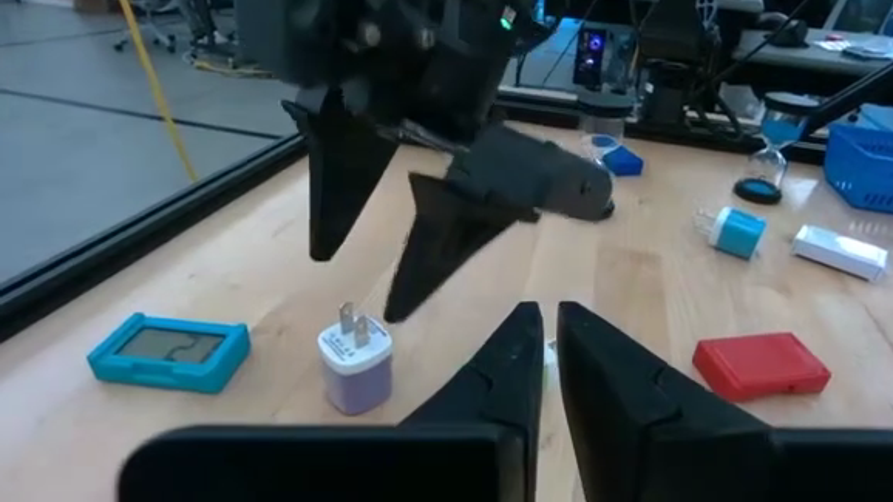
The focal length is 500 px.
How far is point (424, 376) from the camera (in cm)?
26.3
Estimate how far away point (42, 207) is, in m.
1.855
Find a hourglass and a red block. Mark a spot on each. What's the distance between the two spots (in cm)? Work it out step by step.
Hourglass: at (788, 107), depth ≈ 45.4 cm
Red block: at (760, 365), depth ≈ 26.6 cm
Offset across the image ≈ 22.3 cm
Depth offset = 45.4 - 26.6 = 18.8 cm
Straight-line distance = √(offset across the image² + depth offset²) = √(22.3² + 18.8²) = 29.2 cm
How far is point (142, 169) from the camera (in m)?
2.190
